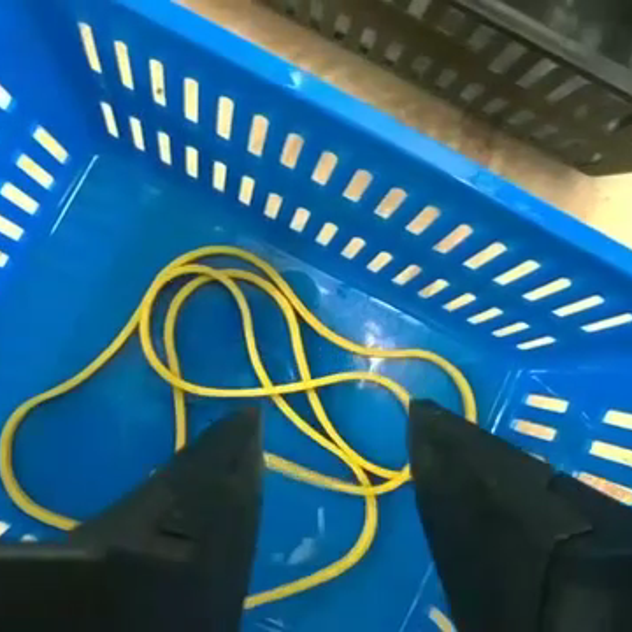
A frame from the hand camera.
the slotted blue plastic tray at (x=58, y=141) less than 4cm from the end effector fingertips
no
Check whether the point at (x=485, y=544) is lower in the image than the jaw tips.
yes
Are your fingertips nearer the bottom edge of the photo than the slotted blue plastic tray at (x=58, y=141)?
yes
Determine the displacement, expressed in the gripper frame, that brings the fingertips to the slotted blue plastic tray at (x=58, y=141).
left 6.2cm, then up 5.0cm, then forward 3.8cm
